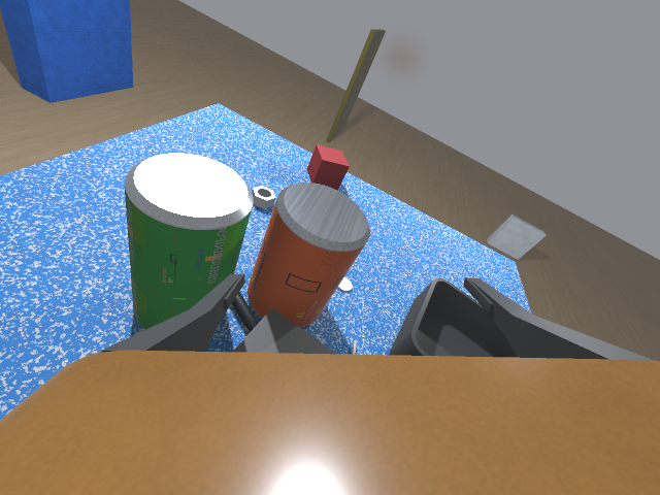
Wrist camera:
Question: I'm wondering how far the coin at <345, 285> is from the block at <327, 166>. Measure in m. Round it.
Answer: Looks like 0.19 m.

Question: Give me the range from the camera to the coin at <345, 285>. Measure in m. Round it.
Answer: I'd say 0.33 m.

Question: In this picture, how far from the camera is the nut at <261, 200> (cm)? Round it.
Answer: It's about 36 cm away.

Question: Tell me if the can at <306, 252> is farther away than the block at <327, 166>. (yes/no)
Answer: No.

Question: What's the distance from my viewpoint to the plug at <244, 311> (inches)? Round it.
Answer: 10 in.

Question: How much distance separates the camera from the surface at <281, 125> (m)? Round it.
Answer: 2.62 m from the camera.

